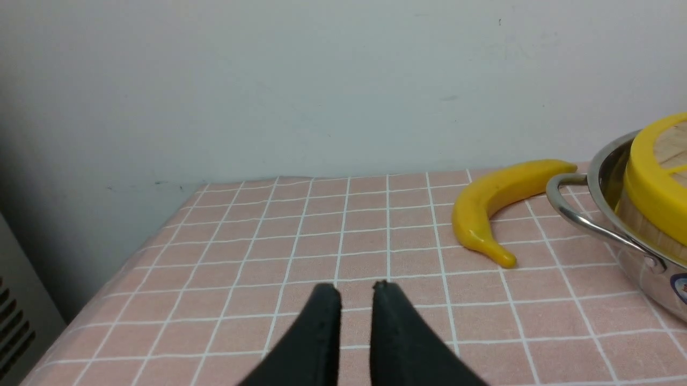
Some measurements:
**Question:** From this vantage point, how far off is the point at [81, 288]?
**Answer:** 73.5 centimetres

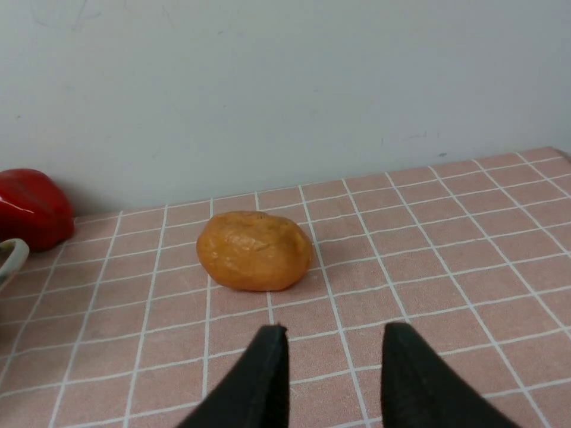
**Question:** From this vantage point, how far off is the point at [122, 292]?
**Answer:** 46.2 centimetres

